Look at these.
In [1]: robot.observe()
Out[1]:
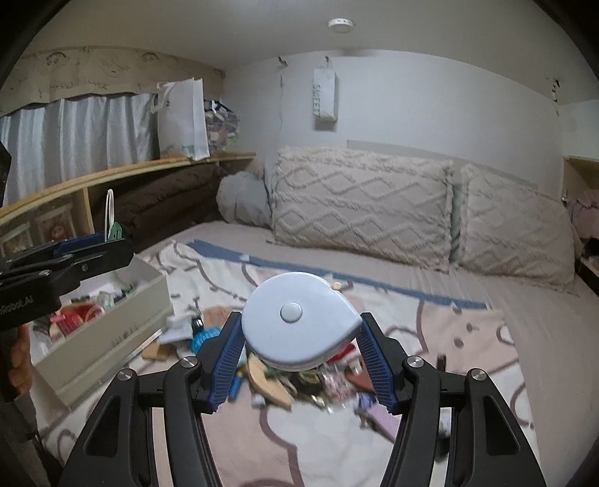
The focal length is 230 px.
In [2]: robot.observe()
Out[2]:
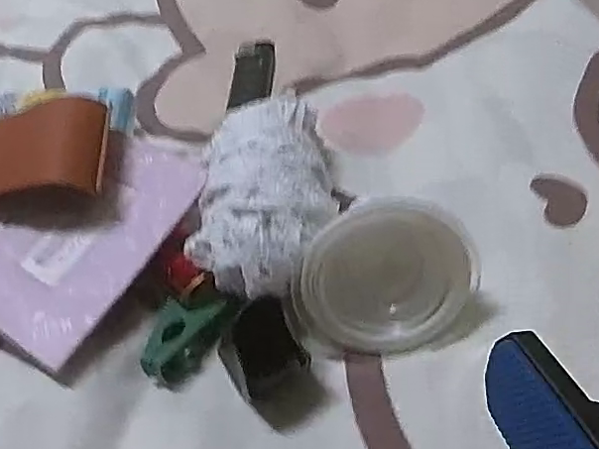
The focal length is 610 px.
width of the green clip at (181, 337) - 20 millimeters
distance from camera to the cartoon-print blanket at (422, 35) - 293 millimeters
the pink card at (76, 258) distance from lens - 204 millimeters
